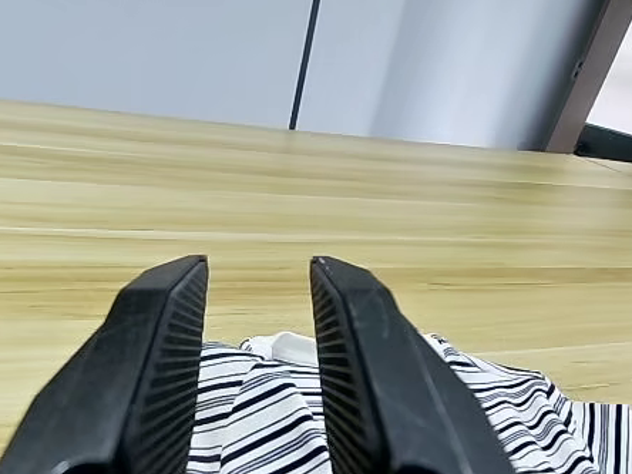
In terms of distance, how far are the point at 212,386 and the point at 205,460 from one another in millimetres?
46

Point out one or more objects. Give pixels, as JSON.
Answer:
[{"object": "thin dark pole", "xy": [313, 9]}]

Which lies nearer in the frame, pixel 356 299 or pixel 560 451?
pixel 356 299

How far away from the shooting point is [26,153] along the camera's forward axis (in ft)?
1.754

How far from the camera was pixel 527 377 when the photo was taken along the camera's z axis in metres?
0.340

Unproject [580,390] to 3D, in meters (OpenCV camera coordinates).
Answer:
(0.200, 0.118, 0.352)

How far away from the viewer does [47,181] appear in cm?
47.4

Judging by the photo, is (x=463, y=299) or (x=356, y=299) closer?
(x=356, y=299)

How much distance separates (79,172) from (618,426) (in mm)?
576

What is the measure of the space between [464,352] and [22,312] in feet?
1.117

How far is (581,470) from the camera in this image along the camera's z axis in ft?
0.894

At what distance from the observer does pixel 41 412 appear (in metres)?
0.053

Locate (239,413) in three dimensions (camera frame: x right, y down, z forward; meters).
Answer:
(-0.045, 0.104, 0.249)

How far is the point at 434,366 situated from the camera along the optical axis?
63 mm

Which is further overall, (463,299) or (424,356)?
(463,299)

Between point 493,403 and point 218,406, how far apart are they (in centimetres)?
18.7

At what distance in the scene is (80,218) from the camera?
416mm

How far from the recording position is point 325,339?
79 mm
